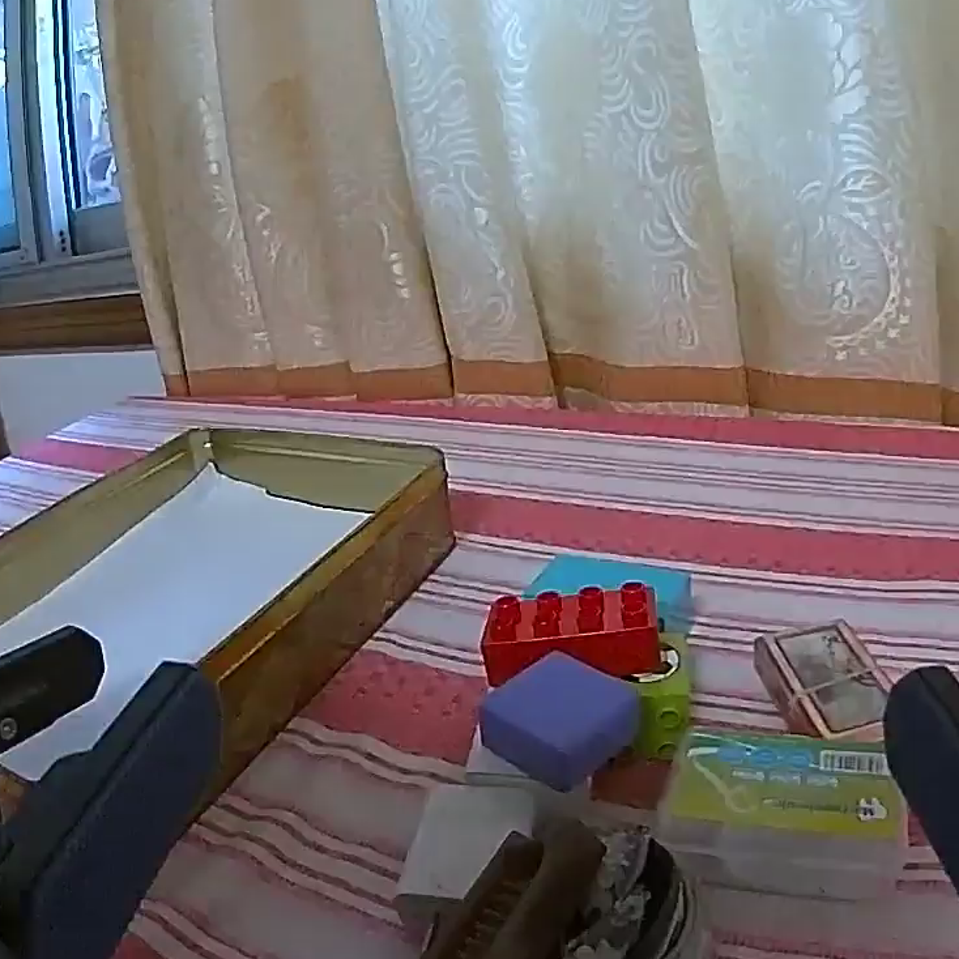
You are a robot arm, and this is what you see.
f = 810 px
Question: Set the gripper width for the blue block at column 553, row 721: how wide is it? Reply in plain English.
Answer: Best guess: 0.044 meters.

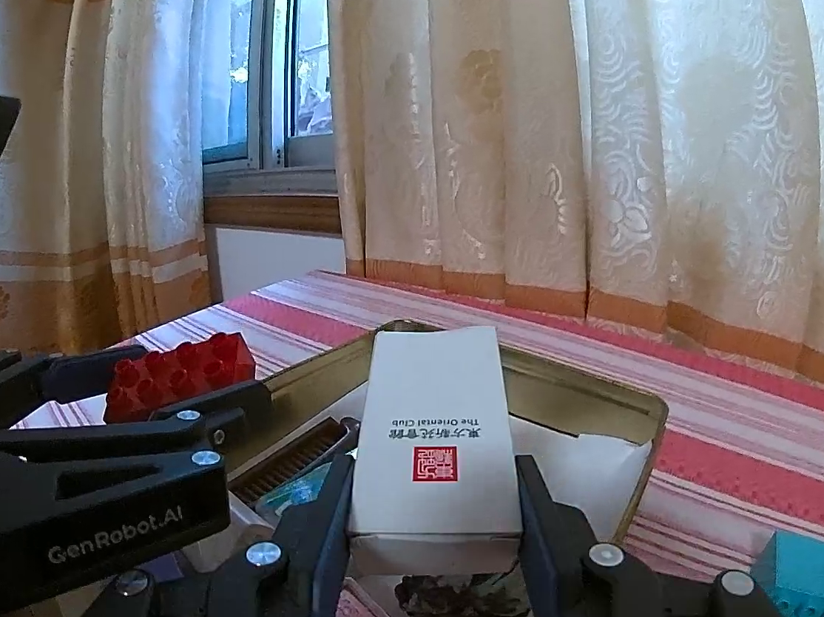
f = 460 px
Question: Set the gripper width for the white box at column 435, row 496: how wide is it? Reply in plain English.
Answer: Best guess: 0.040 meters.

